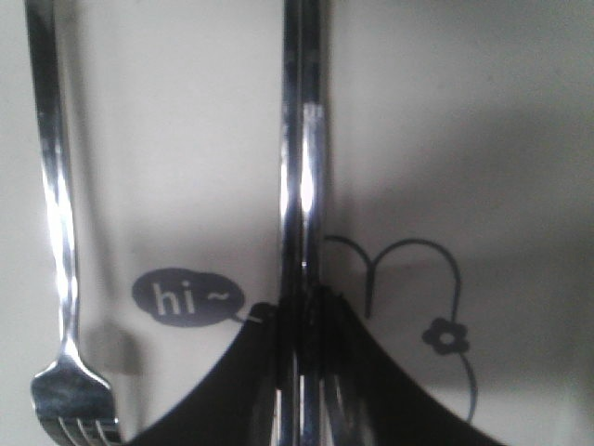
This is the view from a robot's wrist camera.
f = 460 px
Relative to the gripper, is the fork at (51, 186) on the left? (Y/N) Y
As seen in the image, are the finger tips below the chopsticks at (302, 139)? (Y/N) Y
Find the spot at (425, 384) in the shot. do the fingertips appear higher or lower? higher
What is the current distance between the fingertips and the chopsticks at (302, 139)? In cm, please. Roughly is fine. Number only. 5
